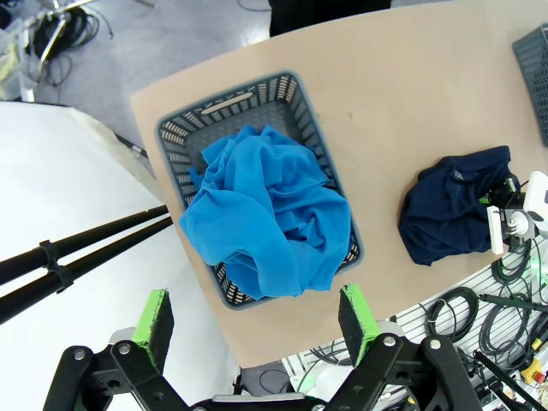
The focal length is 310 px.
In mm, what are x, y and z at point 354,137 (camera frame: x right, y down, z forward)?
(147, -128, 543)

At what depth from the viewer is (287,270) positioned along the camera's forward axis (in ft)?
0.993

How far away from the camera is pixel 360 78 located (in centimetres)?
53.0

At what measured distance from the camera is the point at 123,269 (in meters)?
0.782

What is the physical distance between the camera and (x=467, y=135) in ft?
1.795

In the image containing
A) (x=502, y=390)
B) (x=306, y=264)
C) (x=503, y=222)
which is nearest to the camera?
(x=306, y=264)

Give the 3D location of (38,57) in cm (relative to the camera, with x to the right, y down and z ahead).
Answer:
(-136.9, -87.4, 128.0)

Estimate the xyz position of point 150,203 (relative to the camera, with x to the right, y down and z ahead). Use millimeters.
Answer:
(-524, -20, 1259)

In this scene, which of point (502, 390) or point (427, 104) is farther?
point (502, 390)

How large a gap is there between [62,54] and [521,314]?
240.9 cm

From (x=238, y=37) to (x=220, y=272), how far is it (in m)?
1.250

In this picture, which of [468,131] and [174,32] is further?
[174,32]

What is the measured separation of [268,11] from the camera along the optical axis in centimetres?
131.6

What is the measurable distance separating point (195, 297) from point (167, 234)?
308mm

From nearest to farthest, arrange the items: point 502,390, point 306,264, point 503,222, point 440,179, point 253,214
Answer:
point 253,214 → point 306,264 → point 503,222 → point 440,179 → point 502,390

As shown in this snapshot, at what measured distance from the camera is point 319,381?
73.2cm

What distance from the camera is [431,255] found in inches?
21.53

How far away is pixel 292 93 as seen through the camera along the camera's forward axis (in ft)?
1.546

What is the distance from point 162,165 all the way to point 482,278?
872mm

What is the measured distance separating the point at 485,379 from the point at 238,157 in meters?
1.097

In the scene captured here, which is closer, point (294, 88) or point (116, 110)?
point (294, 88)

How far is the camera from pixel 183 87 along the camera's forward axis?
1.724ft

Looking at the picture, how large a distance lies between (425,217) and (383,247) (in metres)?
0.101
